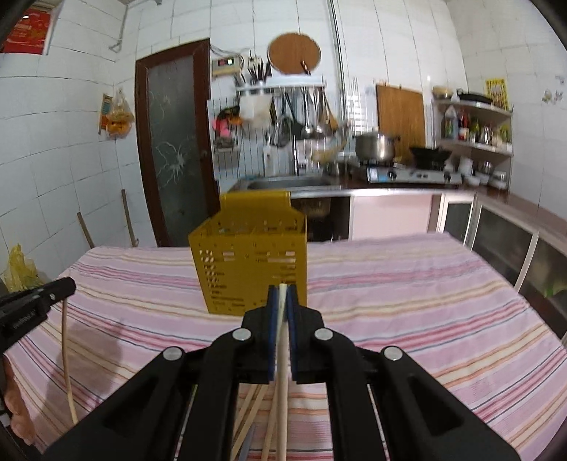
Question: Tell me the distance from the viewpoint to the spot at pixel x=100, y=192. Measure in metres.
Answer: It's 1.256 metres away.

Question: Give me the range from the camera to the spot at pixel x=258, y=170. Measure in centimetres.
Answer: Somewhere near 153.3 centimetres.

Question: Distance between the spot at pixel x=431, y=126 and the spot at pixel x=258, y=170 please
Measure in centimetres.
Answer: Around 147.4 centimetres.

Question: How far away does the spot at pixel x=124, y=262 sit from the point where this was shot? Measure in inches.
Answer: Approximately 17.7 inches.

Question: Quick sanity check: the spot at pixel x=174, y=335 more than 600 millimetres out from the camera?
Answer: no

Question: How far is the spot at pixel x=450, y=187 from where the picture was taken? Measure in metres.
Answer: I'd estimate 1.085 metres.

